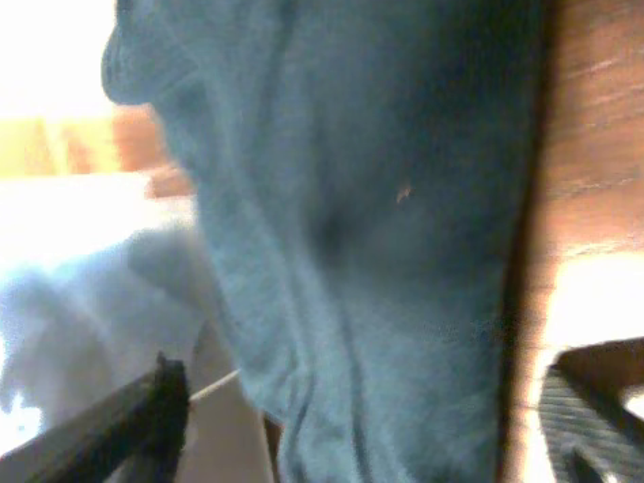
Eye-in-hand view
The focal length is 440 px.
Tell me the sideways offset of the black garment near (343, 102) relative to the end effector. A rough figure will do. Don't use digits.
Left: six millimetres.
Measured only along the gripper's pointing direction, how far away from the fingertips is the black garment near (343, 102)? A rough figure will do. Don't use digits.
Twenty-eight millimetres.
